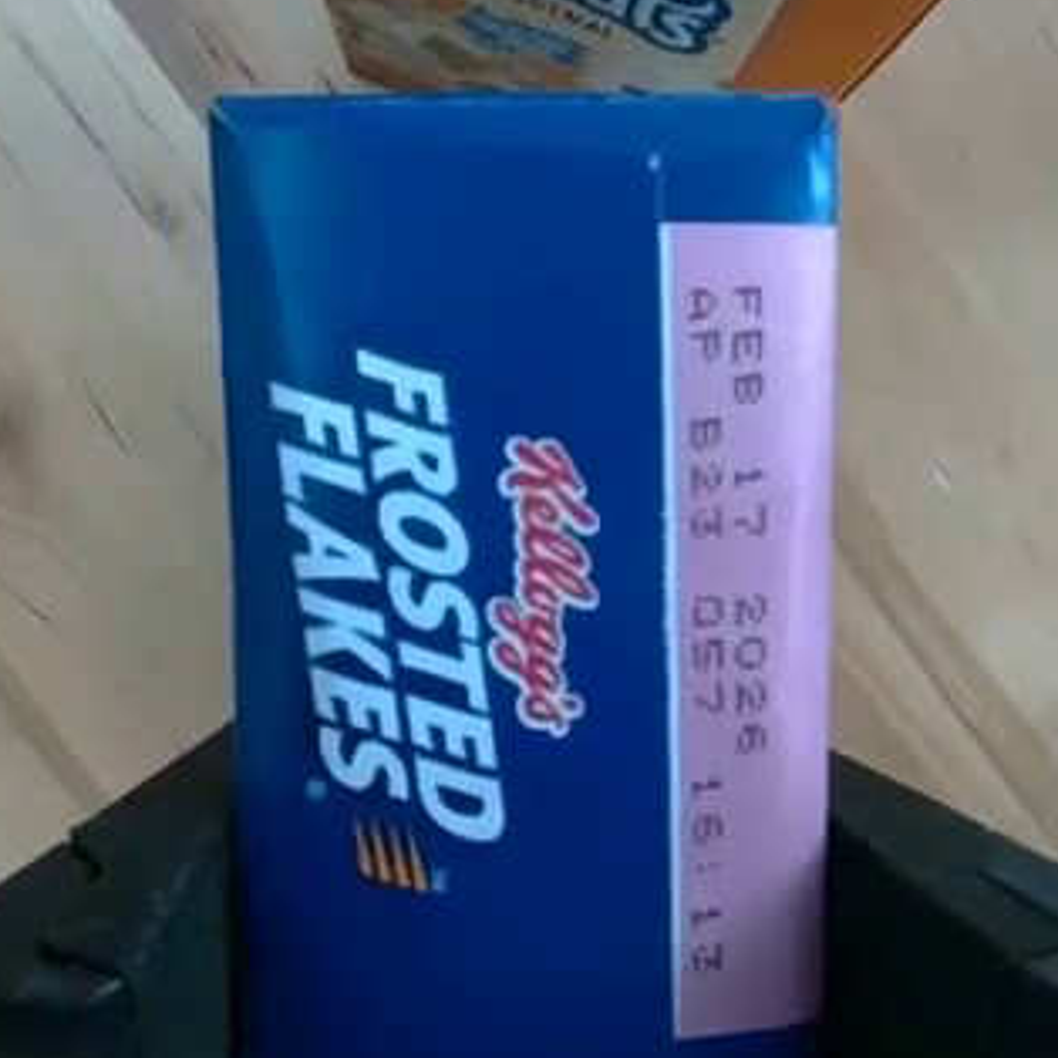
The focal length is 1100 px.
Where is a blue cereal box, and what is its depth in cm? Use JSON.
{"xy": [470, 587], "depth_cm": 7.3}
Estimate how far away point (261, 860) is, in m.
0.077
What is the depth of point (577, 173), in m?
0.070
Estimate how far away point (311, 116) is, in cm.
7.0
